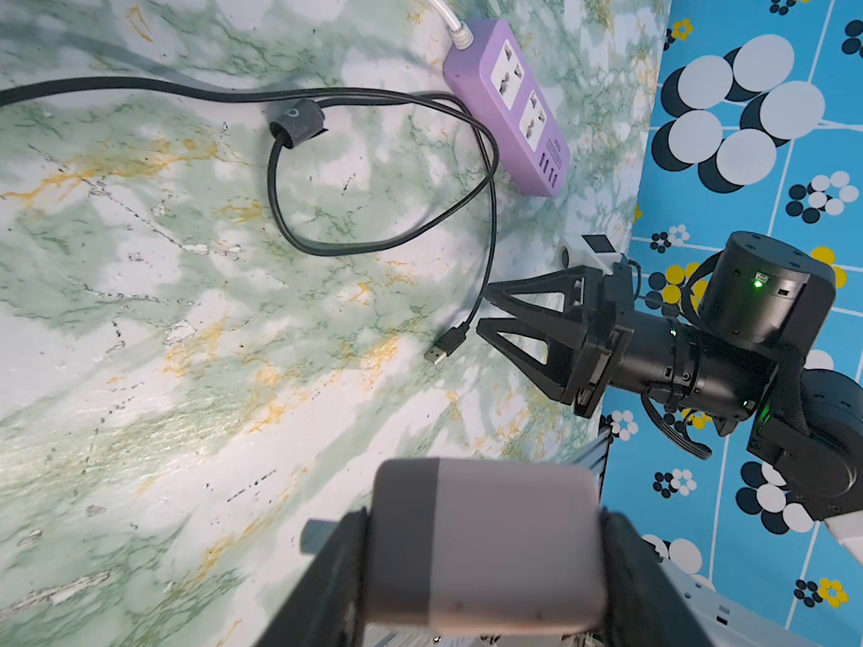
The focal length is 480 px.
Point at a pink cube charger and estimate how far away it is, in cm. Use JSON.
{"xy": [483, 545], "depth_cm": 8.4}
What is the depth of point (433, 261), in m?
0.356
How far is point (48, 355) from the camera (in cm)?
17.8
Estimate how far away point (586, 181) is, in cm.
56.4
